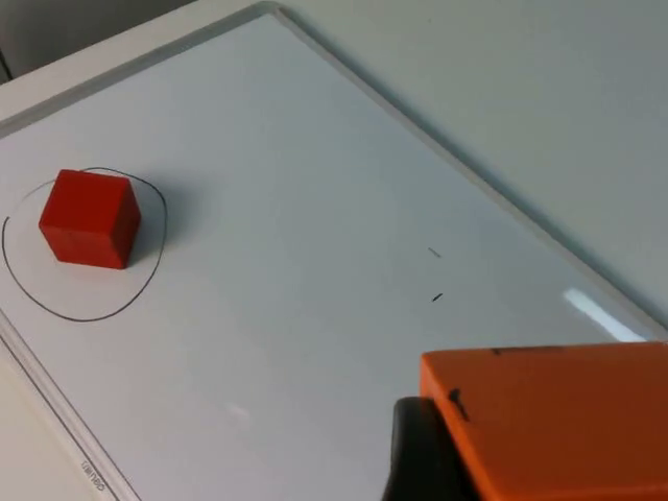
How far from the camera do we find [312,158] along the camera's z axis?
0.56 meters

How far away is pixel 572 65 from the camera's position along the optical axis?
2.198ft

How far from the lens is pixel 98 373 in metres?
0.44

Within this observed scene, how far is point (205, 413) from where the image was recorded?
433 mm

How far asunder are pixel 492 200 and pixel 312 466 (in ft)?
0.90

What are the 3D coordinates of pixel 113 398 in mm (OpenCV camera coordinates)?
(-150, 91, 433)

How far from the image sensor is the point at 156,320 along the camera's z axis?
464mm

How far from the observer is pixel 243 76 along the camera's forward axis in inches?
23.92

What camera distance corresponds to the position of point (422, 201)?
54.8 cm

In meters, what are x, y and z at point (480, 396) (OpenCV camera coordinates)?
(0.024, 0.022, 0.107)

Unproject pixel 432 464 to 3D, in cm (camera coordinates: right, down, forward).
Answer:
(1.3, 2.7, 8.7)

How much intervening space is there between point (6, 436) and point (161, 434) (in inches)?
3.85

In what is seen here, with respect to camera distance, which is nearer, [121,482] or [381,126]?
[121,482]

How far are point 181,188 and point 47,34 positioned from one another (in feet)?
0.86

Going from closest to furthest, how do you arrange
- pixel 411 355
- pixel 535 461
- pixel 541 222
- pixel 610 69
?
1. pixel 535 461
2. pixel 411 355
3. pixel 541 222
4. pixel 610 69

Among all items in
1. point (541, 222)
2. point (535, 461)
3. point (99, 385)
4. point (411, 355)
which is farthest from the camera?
point (541, 222)

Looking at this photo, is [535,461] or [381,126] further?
[381,126]

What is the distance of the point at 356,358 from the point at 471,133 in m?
0.26

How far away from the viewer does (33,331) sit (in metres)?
0.45

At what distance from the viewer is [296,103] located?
596 mm

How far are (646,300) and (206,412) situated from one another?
14.06 inches

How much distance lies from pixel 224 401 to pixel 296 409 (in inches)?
1.95

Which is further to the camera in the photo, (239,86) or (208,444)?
(239,86)
